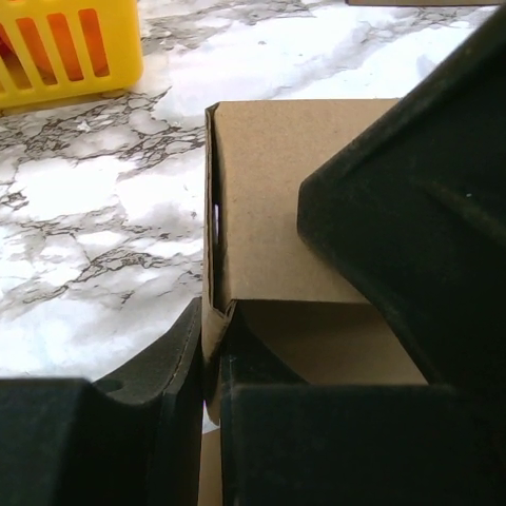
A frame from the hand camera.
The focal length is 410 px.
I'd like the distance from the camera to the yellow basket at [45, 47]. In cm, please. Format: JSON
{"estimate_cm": 20.4}
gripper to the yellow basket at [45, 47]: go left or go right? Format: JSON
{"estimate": "left"}
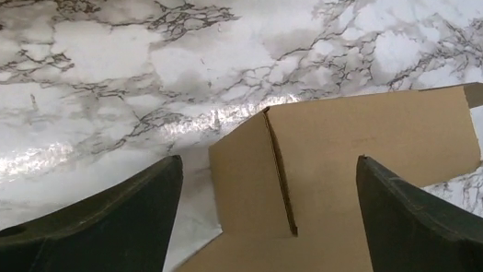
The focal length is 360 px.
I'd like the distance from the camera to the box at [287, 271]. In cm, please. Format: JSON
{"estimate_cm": 27.5}
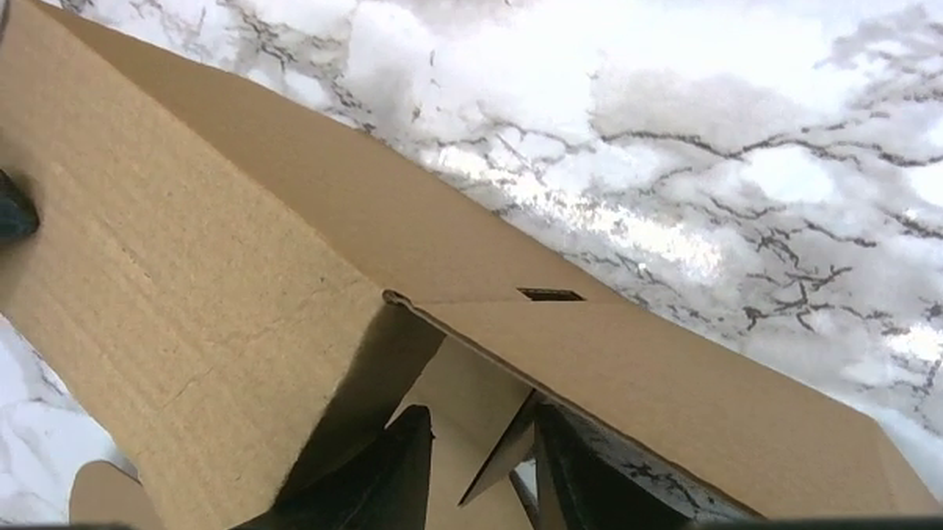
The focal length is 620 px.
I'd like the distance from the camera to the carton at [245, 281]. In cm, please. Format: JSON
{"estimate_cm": 9.4}
